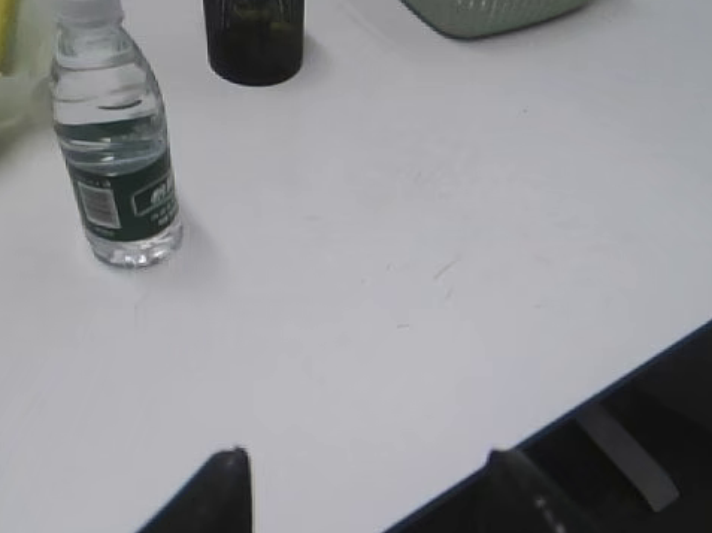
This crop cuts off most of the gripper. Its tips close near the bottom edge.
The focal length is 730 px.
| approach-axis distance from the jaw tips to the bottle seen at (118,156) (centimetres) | 29.3 |
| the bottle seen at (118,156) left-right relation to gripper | left |
